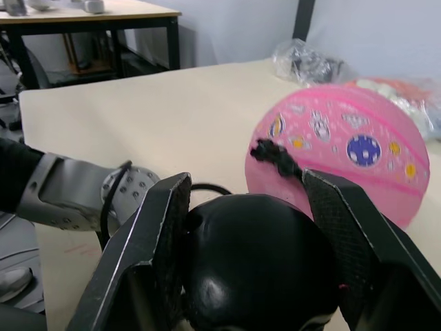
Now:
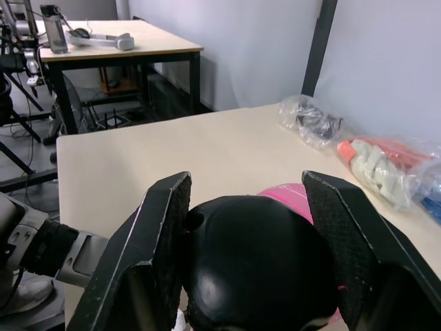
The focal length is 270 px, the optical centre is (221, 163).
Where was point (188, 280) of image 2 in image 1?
on the gripper
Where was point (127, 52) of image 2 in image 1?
[97, 15]
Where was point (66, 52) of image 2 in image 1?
[25, 14]
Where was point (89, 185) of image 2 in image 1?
[61, 137]
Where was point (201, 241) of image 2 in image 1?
on the gripper
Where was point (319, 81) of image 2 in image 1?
[310, 32]
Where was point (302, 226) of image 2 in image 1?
on the gripper
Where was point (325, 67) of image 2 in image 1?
[316, 16]
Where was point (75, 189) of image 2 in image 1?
[44, 142]
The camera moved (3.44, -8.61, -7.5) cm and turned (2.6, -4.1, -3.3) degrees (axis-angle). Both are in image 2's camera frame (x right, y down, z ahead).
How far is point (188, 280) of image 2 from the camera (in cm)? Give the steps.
In image 1: it moves with the camera, so can't triangulate
Depth ≈ 6.9 cm
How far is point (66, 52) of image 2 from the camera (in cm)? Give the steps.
In image 1: (25, 14)
Lens distortion: too large to triangulate
Depth ≈ 128.7 cm
